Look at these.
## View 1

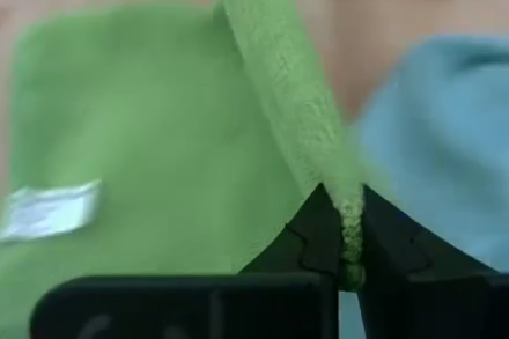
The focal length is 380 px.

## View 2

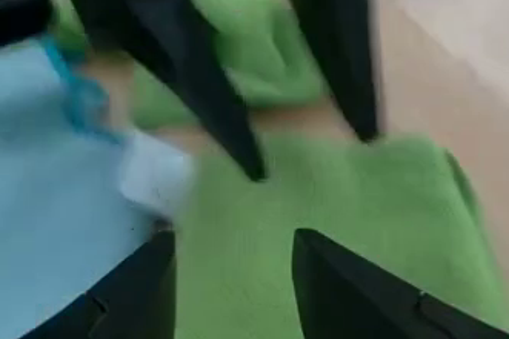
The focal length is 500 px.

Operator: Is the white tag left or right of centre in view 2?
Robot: left
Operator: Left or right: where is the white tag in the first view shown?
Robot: left
